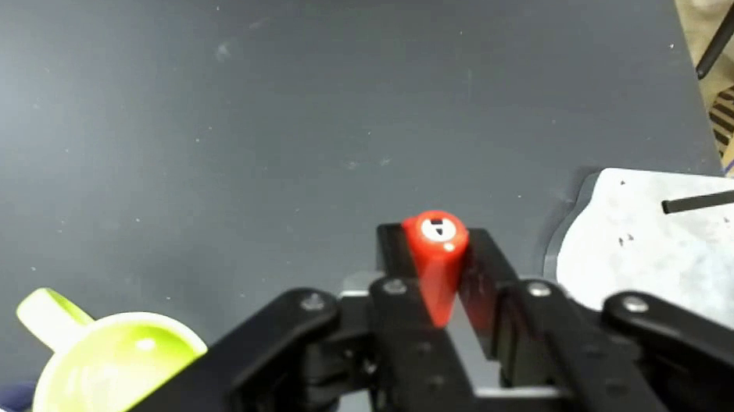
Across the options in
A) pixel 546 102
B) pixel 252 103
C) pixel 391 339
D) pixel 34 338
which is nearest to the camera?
pixel 391 339

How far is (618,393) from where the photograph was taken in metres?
0.090

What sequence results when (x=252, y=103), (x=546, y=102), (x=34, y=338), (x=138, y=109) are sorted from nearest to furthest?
(x=34, y=338) → (x=138, y=109) → (x=252, y=103) → (x=546, y=102)

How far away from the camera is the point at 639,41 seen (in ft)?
1.785

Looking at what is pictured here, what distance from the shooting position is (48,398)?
265 mm

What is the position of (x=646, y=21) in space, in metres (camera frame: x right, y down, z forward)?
(0.261, -0.173, 0.551)

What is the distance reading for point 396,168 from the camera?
445 millimetres

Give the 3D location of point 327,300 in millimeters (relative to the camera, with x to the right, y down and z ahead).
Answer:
(-8, 20, 121)

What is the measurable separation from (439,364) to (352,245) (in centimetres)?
32.8

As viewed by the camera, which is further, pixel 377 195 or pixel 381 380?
pixel 377 195

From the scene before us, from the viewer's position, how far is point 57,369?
27.6 centimetres

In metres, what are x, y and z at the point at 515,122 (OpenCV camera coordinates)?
(0.123, -0.070, 0.487)

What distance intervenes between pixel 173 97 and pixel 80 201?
9.7 cm

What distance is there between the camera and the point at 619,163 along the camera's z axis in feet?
1.677

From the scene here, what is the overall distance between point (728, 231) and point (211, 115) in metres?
0.438

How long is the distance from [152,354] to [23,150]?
16.8cm

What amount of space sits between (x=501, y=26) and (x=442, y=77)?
0.259 ft

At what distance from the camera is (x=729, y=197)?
1.684 feet

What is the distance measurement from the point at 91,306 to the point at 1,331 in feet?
0.174

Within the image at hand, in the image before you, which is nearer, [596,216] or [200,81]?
[200,81]

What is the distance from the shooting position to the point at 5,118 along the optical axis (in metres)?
0.366

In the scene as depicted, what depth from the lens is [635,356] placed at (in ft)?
0.384

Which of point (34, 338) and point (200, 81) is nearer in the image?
point (34, 338)
